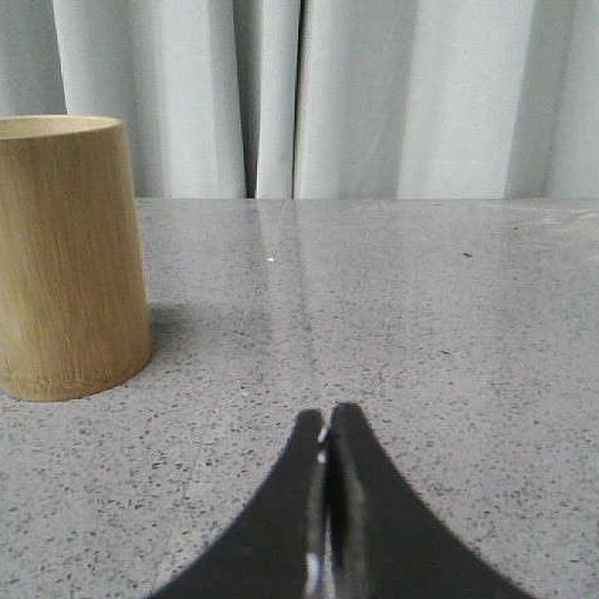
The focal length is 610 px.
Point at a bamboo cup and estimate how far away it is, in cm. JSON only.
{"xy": [39, 186], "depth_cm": 26.4}
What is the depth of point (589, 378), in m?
0.320
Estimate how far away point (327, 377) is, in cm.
32.2
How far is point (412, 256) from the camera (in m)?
0.500
